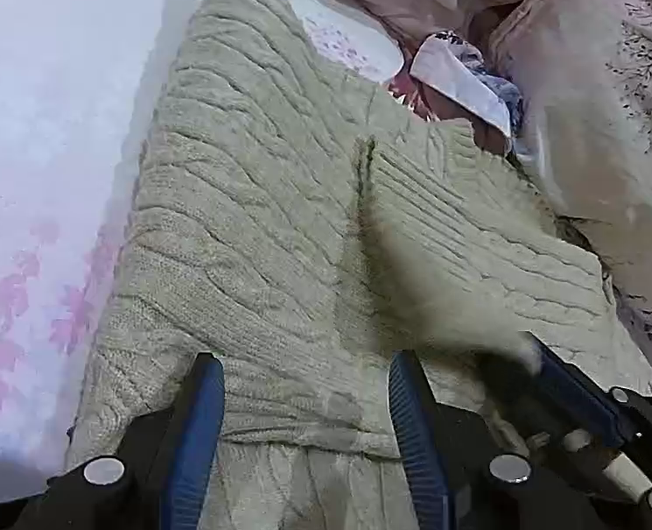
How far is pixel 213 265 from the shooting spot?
0.416 ft

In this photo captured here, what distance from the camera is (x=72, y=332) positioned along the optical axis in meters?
0.110

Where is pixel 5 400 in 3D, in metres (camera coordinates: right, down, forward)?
(-0.064, 0.028, 0.092)

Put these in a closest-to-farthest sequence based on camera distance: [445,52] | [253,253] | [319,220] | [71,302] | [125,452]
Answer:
[125,452], [71,302], [253,253], [319,220], [445,52]

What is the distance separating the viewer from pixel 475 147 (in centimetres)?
29.7

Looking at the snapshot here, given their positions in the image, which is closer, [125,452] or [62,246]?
[125,452]

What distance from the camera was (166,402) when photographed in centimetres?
10.9

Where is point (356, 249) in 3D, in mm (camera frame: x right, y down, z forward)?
(10, -5, 171)

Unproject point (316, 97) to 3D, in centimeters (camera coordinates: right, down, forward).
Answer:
(-0.3, -5.6, 17.4)

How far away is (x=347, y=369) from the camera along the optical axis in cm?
14.9

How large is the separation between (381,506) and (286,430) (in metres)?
0.040

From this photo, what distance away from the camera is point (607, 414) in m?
0.159

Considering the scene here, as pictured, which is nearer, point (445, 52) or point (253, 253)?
point (253, 253)

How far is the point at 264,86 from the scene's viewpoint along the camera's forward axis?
0.153 m

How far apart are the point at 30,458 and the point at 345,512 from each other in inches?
3.20

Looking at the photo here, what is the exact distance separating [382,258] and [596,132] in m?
0.190

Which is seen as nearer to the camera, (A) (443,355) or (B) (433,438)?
(B) (433,438)

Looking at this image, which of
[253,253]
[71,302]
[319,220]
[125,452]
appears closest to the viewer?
[125,452]

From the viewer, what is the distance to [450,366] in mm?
178

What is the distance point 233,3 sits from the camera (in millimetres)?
155

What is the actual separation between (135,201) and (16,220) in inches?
1.21

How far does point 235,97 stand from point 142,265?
0.187 feet

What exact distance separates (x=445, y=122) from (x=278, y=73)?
5.43 inches
